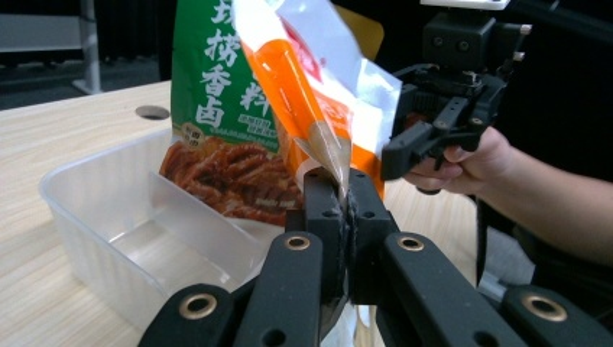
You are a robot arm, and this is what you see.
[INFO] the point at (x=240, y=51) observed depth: 23.3 centimetres.
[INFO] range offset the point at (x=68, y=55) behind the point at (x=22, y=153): 148.4 centimetres.
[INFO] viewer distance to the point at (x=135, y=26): 204.3 centimetres.
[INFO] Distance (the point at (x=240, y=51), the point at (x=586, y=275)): 47.2 centimetres.
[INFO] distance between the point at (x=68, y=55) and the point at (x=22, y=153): 195.7 centimetres.
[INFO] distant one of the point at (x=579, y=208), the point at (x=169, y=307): The point at (x=579, y=208).
